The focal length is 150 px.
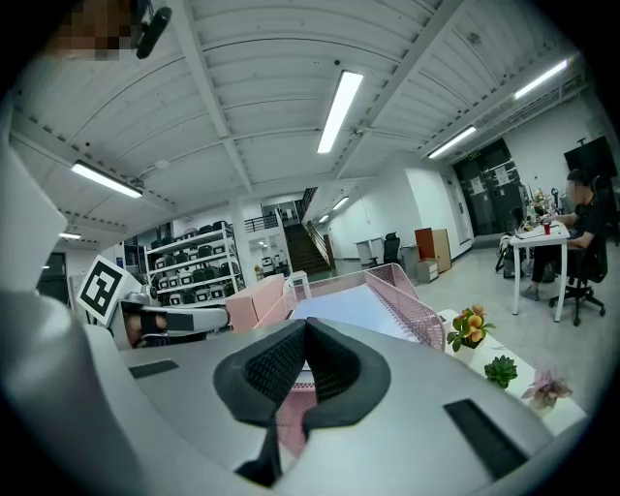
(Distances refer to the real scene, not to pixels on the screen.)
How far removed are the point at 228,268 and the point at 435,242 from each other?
13.459 feet

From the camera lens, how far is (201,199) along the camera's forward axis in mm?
2860

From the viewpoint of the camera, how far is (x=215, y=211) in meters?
5.53

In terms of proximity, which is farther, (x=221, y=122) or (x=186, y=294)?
(x=186, y=294)

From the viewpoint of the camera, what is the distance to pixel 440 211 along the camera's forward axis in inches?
104.84

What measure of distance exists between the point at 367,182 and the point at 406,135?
182.2 centimetres

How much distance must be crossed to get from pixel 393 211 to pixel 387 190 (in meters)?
0.55

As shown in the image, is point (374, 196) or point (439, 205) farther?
point (374, 196)

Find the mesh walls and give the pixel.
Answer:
(418, 305)

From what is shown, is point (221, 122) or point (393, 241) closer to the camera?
point (221, 122)

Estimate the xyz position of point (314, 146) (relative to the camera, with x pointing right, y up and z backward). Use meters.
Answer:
(0.110, 1.762, -2.310)

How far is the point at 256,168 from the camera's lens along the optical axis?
99.72 inches

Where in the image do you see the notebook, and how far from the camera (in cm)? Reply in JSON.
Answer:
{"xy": [350, 309], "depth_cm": 28.6}

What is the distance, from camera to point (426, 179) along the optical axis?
8.827 ft

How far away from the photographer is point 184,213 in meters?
2.86

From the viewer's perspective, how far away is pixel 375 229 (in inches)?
157.75

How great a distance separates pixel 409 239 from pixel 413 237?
120mm

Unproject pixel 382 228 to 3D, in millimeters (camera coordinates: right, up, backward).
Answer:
(2026, 478, -3733)

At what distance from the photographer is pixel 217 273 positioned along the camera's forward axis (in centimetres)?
256.9
